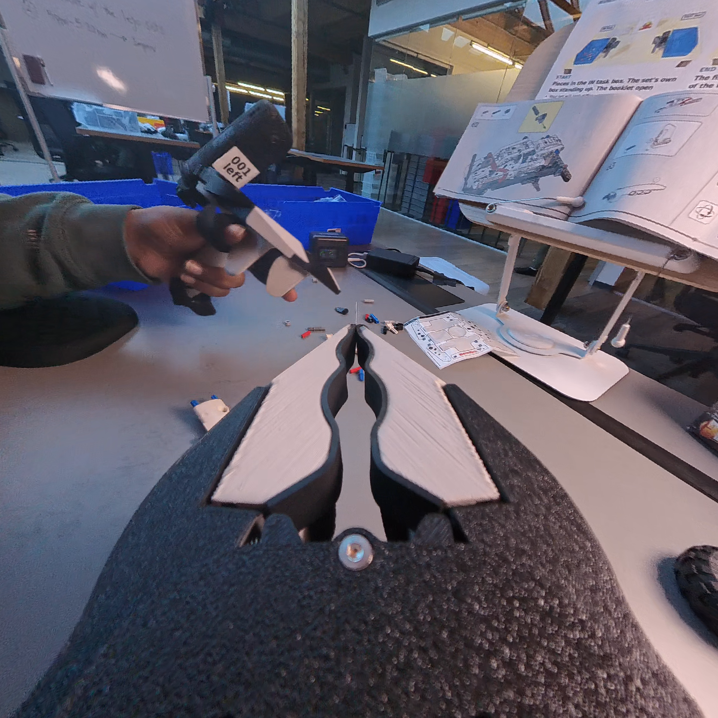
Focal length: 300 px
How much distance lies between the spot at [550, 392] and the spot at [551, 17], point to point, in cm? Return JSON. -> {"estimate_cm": 517.6}
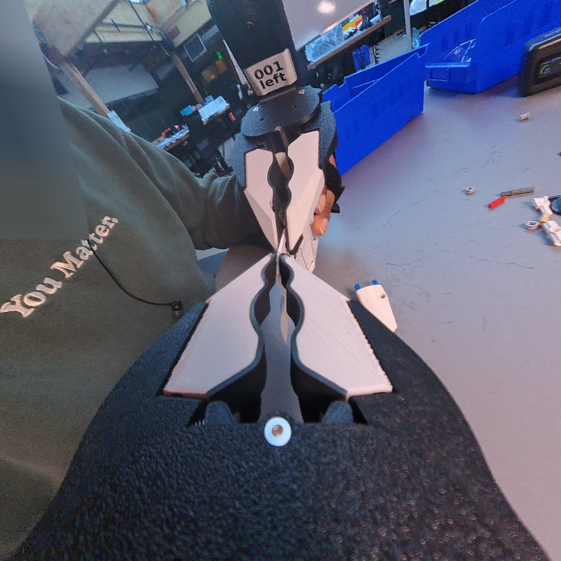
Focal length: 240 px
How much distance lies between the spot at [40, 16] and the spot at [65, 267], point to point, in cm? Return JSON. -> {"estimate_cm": 656.4}
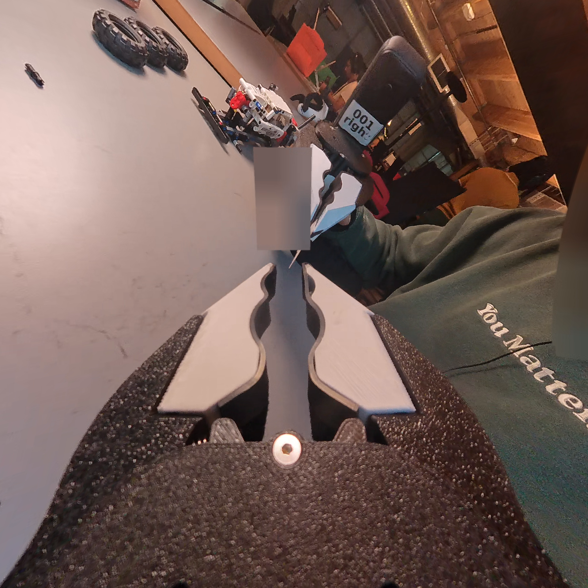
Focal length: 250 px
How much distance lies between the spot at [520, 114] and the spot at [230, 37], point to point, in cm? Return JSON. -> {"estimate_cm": 610.6}
